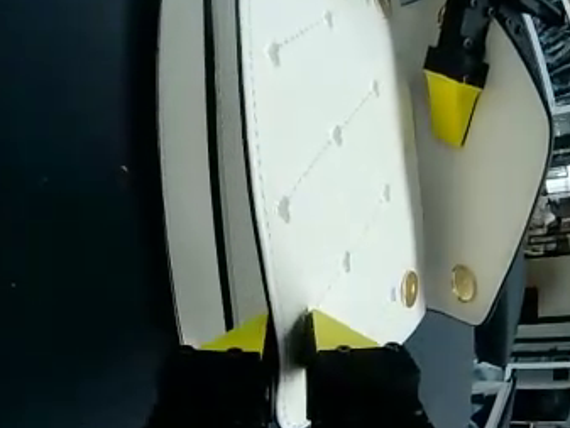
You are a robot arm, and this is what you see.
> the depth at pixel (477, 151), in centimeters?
Depth: 15.8 centimeters.
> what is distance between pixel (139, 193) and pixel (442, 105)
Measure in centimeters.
Around 14.7 centimeters.
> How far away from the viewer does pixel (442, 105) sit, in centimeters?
Close to 16.2 centimeters.
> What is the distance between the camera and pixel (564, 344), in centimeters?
Pixel (564, 344) sits about 207.9 centimeters away.
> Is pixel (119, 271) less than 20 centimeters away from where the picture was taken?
Yes
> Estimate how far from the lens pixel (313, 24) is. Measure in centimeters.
It's roughly 11.8 centimeters from the lens.
